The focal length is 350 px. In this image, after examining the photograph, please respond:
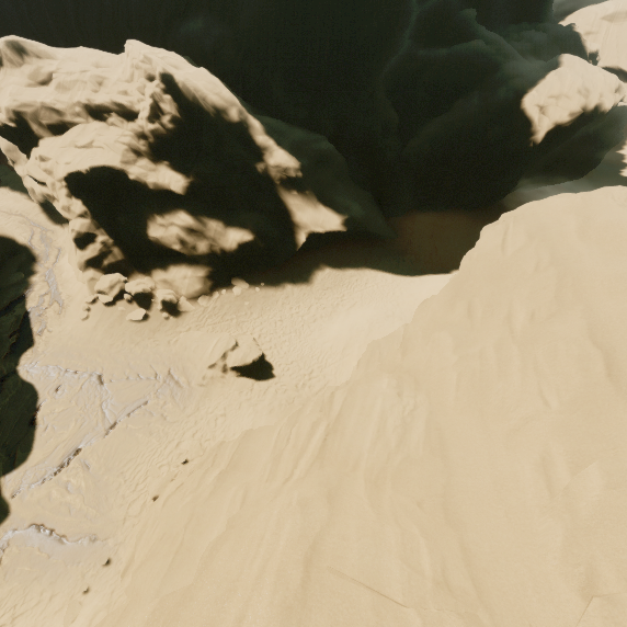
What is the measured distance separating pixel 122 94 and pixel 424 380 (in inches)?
909

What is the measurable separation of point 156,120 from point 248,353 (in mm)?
14857

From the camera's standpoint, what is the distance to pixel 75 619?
33.4 ft

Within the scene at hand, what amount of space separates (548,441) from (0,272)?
2880 cm

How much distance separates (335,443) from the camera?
972 cm

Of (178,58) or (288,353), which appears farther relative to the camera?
(178,58)

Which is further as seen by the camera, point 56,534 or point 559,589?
point 56,534

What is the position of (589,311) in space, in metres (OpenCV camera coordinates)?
(7.02, -0.04, 9.20)

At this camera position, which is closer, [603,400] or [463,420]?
[603,400]

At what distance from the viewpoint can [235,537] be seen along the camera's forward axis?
634cm

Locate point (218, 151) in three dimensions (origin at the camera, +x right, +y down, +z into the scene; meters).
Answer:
(-6.15, -10.40, 22.51)

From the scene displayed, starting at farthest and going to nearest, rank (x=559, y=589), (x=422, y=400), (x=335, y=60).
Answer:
1. (x=335, y=60)
2. (x=422, y=400)
3. (x=559, y=589)

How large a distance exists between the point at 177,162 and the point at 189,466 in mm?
17443

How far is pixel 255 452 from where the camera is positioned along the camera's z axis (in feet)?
45.4

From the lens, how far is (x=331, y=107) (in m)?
30.1

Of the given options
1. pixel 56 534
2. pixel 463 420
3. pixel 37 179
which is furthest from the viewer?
pixel 37 179

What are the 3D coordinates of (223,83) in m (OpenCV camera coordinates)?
(-6.25, -15.75, 24.04)

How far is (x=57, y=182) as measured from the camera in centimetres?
1934

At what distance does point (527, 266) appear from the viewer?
11195mm

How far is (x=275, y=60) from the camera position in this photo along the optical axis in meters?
27.9

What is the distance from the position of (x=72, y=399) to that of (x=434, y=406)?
15739mm

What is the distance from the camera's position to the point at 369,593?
4.50 metres

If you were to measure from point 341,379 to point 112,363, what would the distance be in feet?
38.9
